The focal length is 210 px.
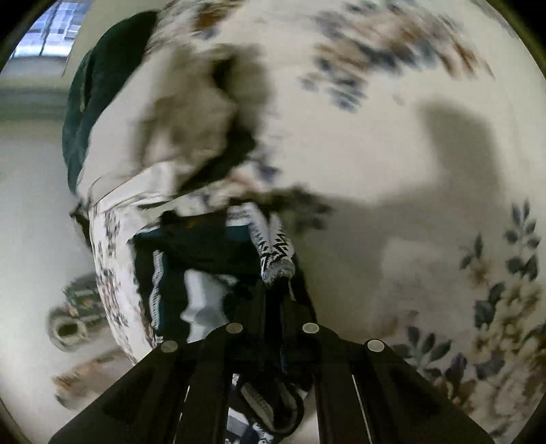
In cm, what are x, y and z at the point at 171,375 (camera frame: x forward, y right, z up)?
(5.4, -3.5, -5.0)

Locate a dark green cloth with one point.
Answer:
(91, 102)

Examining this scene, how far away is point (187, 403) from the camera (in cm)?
4.1

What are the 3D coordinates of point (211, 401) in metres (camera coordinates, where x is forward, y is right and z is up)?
(0.044, -0.017, -0.049)

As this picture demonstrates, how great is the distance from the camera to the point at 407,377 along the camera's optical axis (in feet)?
0.167

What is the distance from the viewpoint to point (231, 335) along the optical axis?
0.249 ft

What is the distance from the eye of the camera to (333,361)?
0.063 meters

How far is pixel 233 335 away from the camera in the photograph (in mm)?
76

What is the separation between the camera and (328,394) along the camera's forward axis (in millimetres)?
49

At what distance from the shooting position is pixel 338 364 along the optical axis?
6.1cm

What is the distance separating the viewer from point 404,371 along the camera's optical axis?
0.053 meters

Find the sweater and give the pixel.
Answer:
(212, 259)
